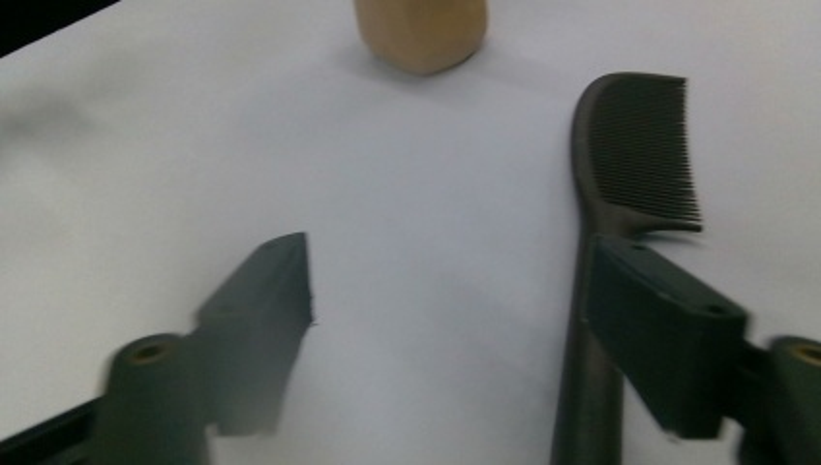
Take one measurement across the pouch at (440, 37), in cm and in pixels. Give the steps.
True size ≈ 7.6 cm
Edge pixels: (363, 37), (483, 37)
Apparent size = 483 - 363 = 120 px
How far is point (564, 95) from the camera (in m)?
0.229
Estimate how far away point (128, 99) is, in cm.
31.8
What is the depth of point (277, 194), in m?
0.227
